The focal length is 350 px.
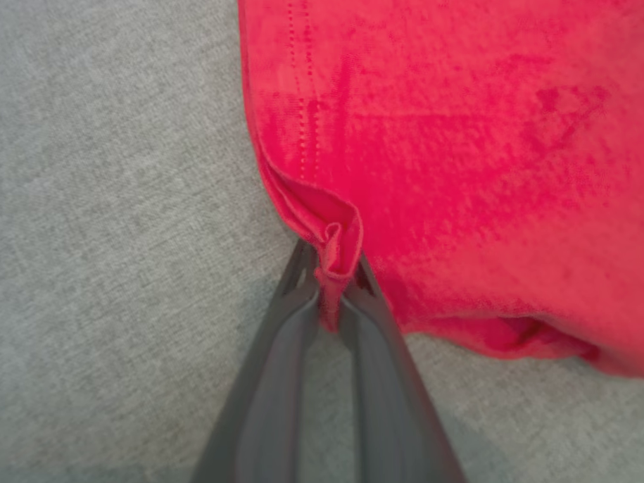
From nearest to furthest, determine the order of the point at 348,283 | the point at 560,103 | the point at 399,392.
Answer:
the point at 399,392 → the point at 348,283 → the point at 560,103

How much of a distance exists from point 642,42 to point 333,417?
15.6cm

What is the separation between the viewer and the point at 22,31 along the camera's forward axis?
0.113m

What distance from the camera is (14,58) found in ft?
0.363

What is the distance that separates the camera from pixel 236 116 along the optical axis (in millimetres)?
106

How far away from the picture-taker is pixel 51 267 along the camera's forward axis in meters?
0.096

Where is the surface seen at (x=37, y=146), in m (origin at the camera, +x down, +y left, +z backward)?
(-0.030, 0.089, -0.103)

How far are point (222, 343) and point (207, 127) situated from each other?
0.213ft

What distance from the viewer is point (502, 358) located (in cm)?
9.4

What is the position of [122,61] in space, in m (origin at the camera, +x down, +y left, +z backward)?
(-0.060, 0.067, -0.110)

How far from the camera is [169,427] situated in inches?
3.54

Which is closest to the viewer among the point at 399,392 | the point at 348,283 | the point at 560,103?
the point at 399,392

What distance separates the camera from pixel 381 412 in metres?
0.062

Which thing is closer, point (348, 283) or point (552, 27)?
point (348, 283)

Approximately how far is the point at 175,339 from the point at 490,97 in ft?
0.387

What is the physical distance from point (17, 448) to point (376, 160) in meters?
0.126

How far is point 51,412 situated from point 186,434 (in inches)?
1.46

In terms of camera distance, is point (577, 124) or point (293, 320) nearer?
point (293, 320)

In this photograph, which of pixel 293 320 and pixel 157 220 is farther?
pixel 157 220

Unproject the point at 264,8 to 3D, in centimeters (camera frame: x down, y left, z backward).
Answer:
(-7.7, 1.9, -10.9)

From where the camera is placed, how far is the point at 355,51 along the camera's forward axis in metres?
0.108

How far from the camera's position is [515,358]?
0.097m

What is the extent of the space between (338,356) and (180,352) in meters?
0.043
